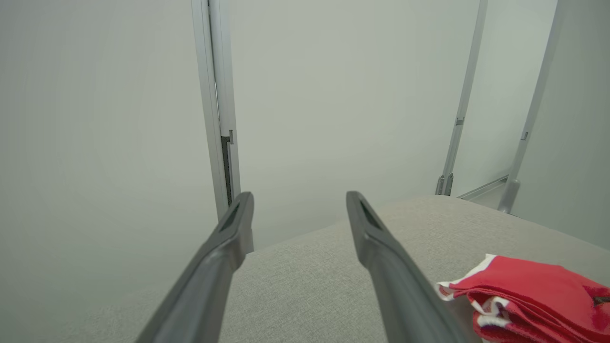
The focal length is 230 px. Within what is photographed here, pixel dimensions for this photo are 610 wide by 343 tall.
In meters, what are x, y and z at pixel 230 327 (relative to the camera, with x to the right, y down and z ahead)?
(-0.074, 0.145, 0.230)

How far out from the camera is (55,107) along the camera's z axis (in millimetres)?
391

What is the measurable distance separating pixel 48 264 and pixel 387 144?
970 mm

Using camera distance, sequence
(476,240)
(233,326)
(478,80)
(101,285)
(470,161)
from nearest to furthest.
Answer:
(233,326), (476,240), (101,285), (478,80), (470,161)

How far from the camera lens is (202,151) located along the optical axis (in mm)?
547

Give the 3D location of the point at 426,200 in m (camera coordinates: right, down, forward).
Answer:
(0.289, 0.045, 0.553)

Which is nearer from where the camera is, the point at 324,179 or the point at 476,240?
the point at 476,240

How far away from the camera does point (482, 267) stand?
10.91 inches

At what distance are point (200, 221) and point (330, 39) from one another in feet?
1.91

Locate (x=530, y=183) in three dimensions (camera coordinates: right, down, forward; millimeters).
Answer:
(964, 6, 964)

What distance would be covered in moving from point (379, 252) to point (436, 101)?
1.04m

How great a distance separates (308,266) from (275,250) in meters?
0.08

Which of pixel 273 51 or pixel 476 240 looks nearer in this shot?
pixel 476 240

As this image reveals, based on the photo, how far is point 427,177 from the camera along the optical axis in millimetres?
1073

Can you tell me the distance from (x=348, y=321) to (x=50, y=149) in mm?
570

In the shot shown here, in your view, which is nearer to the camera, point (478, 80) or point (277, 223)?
point (277, 223)

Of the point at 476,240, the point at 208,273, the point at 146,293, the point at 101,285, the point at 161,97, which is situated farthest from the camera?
the point at 101,285

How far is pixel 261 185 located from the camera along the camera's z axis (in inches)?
25.72

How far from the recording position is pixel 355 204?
9.5 centimetres

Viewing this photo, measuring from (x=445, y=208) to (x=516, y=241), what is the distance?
5.46 inches

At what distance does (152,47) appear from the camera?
43.8cm

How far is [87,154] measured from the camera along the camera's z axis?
436 mm

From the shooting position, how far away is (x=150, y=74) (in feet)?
1.47
